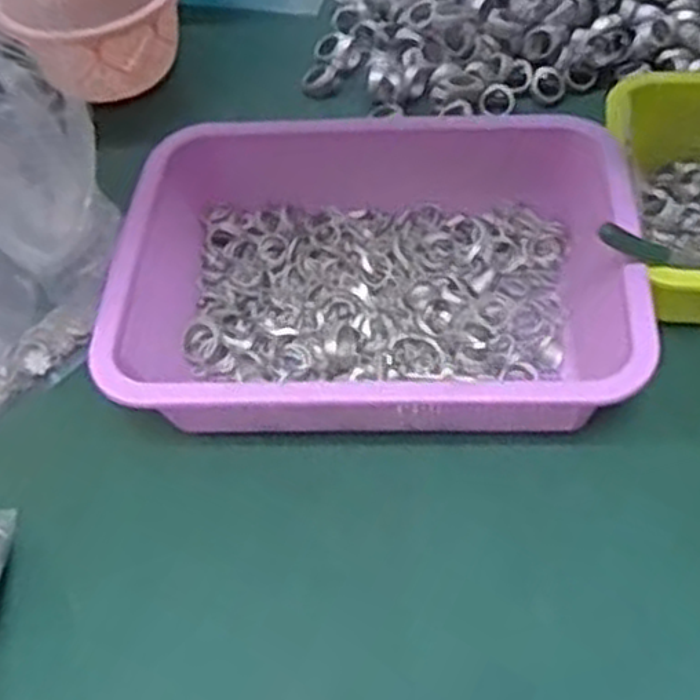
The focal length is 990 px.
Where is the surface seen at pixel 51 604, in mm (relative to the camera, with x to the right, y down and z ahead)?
(-156, 133, 541)

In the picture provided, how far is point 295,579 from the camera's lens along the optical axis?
1.769 feet

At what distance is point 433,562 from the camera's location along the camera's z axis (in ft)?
1.750

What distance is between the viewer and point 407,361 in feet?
1.967

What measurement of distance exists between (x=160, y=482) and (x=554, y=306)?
0.262 m

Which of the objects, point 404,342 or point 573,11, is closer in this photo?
point 404,342

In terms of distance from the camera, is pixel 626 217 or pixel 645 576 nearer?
pixel 645 576

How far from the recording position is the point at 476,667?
504 mm

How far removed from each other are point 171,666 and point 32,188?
0.273 m

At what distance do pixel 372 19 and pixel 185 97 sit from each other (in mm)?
170

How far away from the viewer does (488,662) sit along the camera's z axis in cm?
50.5

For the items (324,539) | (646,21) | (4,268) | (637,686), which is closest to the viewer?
(637,686)

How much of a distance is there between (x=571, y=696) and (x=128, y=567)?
241 millimetres

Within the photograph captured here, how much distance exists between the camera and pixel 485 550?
53.5 cm

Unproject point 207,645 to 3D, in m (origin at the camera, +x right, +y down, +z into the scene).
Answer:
(-0.072, 0.149, 0.519)

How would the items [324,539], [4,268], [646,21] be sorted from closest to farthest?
[324,539] < [4,268] < [646,21]

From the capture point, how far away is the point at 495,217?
0.657 metres

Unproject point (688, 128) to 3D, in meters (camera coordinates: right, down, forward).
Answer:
(0.240, -0.157, 0.683)

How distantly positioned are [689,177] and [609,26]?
0.171 metres

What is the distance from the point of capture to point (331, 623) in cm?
52.1

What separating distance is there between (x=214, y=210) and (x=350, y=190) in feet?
0.308

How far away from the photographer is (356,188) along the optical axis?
2.223 ft

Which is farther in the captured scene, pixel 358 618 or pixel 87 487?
pixel 87 487
